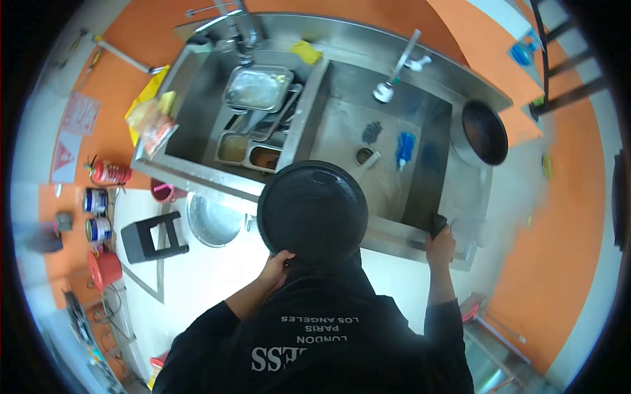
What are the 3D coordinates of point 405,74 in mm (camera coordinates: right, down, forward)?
(318, -468, 596)

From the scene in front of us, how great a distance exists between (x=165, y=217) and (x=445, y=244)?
1933mm

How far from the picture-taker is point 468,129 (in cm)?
52.7

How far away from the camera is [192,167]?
0.605 meters

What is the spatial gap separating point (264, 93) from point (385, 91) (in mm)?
557

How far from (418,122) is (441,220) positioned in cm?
53.7

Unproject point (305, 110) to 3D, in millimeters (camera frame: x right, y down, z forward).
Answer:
(-48, -286, 598)

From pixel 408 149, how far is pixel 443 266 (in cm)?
56.6

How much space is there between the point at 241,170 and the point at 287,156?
1.128ft

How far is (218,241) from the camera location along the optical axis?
124.2 centimetres

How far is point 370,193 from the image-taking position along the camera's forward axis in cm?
92.8

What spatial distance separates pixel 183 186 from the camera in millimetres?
576

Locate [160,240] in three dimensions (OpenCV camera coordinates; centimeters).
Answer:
(-140.5, 35.4, 133.4)

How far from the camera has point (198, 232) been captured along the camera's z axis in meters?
1.182

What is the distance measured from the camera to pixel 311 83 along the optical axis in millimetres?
592

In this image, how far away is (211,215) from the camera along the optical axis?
129.7 centimetres

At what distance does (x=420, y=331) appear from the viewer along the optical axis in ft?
1.307
